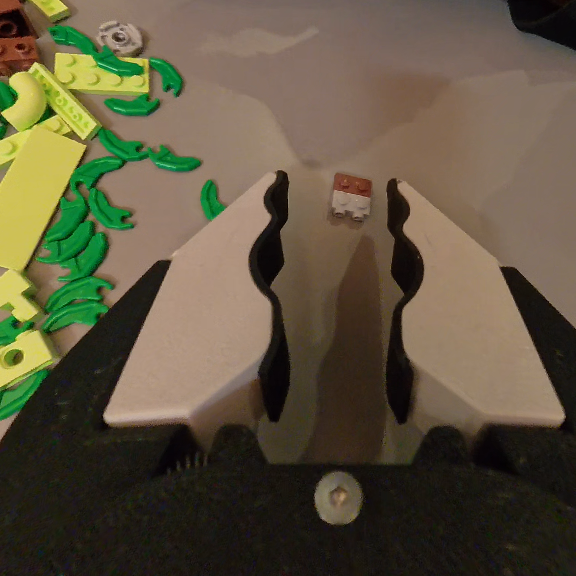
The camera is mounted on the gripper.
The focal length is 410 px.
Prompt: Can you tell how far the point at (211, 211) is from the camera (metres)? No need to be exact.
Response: 0.16 metres

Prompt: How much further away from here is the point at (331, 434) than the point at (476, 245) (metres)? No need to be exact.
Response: 0.06 metres

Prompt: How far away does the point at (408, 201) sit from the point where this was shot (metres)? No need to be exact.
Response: 0.11 metres

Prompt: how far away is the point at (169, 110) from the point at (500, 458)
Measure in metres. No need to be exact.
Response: 0.16 metres

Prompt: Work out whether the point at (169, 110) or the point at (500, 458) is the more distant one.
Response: the point at (169, 110)

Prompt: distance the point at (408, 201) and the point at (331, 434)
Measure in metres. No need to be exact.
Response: 0.09 metres

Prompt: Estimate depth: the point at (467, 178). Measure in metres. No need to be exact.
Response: 0.18 metres

